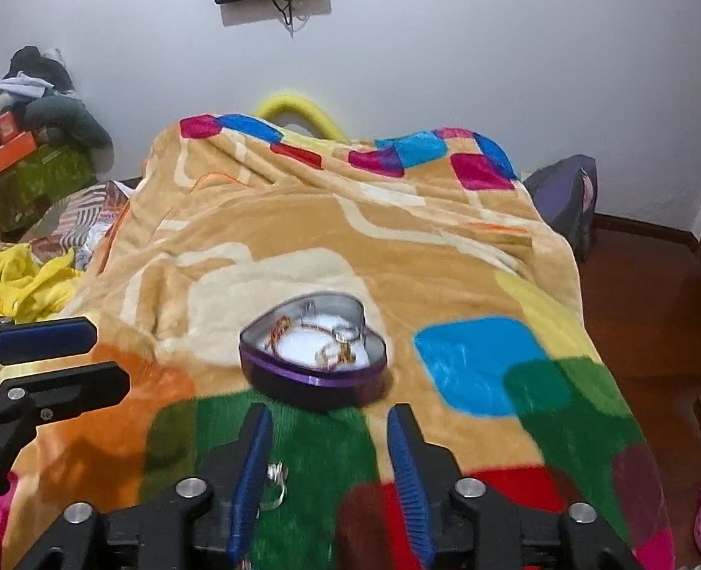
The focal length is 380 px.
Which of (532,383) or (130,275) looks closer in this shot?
(532,383)

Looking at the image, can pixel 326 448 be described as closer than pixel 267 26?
Yes

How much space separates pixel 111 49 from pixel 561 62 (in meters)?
1.84

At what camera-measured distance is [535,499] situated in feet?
0.58

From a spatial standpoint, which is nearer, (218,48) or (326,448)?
(326,448)

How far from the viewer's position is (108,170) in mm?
1594

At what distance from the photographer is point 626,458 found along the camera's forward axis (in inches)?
8.05

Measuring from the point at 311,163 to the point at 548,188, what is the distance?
0.99m

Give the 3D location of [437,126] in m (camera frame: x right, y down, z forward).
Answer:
(0.345, -0.623, 1.388)

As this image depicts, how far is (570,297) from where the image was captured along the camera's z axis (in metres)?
0.48

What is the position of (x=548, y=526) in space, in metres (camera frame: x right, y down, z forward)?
(0.045, 0.051, 0.063)

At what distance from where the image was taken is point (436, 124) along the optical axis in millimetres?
1383

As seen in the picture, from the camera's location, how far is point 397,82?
1.29 metres

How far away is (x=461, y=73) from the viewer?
48.68 inches

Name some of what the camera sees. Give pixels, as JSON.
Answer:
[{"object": "silver ring", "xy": [274, 478]}]

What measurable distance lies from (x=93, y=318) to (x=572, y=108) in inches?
65.02

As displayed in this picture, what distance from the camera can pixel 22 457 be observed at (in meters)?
0.19

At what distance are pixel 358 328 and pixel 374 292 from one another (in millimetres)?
73
